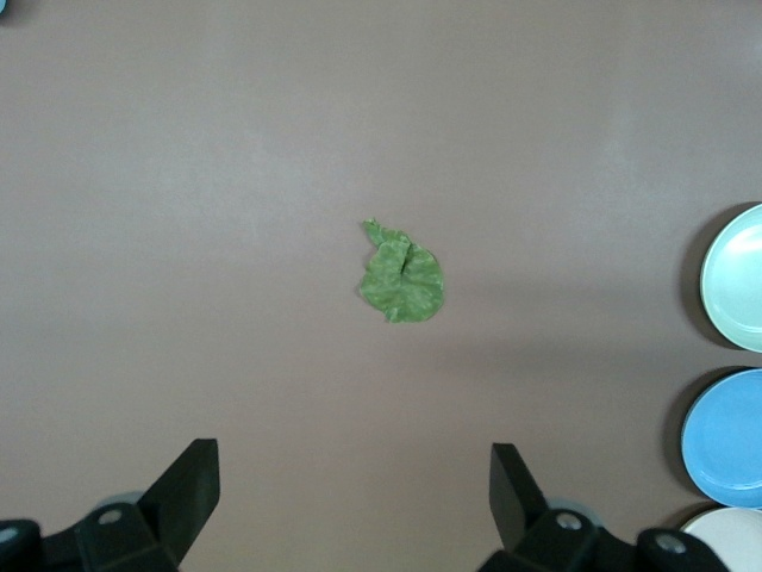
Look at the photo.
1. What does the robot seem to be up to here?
Probably getting ready to pick up the leaf
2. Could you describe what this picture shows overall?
A crinkled green leaf lies alone near the middle of a plain greyish-beige surface. Round dishes in pale green, blue and white are partly visible along the right edge, and a small bit of something blue shows in the top left corner. Two black gripper fingers reach in from the bottom.
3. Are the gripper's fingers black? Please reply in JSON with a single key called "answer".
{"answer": "yes"}
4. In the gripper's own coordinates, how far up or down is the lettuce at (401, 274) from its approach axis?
Up by 45 mm.
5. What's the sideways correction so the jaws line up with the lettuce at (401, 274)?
Right by 32 mm.
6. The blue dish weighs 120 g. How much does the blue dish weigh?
120 g
